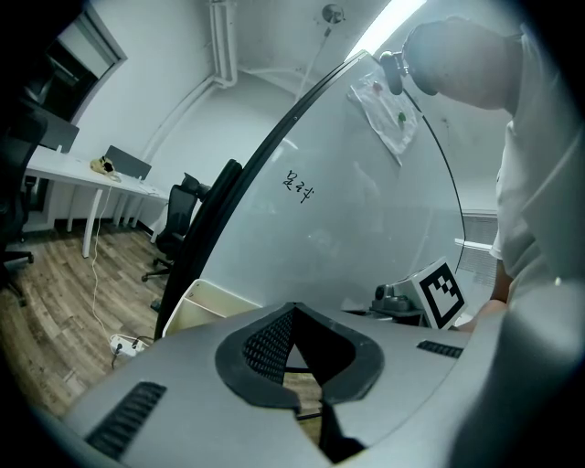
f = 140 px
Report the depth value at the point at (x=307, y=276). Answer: approximately 224 mm
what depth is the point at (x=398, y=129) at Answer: approximately 242 mm
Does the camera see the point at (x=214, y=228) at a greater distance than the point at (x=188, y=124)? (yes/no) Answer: no
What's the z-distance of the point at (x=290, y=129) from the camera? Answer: approximately 180 mm
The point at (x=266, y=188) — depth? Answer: approximately 185 mm
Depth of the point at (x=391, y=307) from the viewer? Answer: approximately 123 mm
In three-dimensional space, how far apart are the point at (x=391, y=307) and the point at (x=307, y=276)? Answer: approximately 132 mm
